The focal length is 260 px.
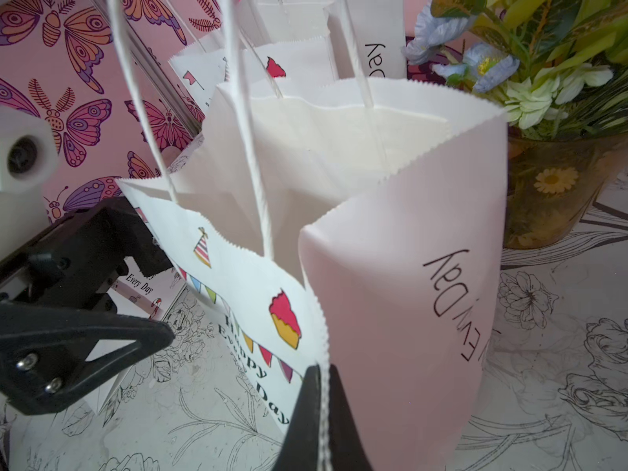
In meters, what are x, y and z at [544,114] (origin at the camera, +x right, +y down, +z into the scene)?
(0.203, -0.099, 0.226)

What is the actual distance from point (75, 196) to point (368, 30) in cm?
74.8

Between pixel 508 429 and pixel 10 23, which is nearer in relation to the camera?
pixel 508 429

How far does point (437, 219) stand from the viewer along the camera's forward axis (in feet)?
0.307

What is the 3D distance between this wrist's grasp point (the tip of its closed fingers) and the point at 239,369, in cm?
30.9

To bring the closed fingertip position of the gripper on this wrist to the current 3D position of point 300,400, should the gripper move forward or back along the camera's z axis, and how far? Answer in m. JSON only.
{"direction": "back", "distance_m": 0.018}

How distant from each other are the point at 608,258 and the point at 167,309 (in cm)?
61.0

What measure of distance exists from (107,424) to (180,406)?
117mm

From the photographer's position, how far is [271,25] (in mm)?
313

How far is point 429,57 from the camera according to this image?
0.800 feet

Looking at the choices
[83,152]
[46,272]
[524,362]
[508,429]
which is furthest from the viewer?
[83,152]

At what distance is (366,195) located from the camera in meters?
0.086

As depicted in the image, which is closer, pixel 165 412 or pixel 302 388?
pixel 302 388

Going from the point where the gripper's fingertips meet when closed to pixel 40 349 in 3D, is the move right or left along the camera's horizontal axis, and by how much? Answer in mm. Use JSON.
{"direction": "left", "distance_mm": 137}

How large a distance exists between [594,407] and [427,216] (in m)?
0.297

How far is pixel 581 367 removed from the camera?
25.1 centimetres

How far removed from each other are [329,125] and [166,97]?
80.2 centimetres

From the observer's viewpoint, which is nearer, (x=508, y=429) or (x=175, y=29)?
(x=508, y=429)

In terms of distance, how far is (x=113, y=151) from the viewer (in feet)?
2.280

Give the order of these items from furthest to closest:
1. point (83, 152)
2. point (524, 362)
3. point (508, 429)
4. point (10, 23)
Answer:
point (83, 152) → point (10, 23) → point (524, 362) → point (508, 429)

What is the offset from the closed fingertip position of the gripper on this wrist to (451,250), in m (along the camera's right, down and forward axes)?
(0.049, -0.044, 0.003)

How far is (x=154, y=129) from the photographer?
76.7 centimetres

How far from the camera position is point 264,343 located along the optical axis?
14.0 cm

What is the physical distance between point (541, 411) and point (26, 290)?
407mm

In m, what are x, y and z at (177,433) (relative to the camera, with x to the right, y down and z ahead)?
(-0.172, 0.234, 0.344)

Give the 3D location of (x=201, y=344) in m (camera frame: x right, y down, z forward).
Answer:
(-0.167, 0.152, 0.401)

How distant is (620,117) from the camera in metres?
0.212
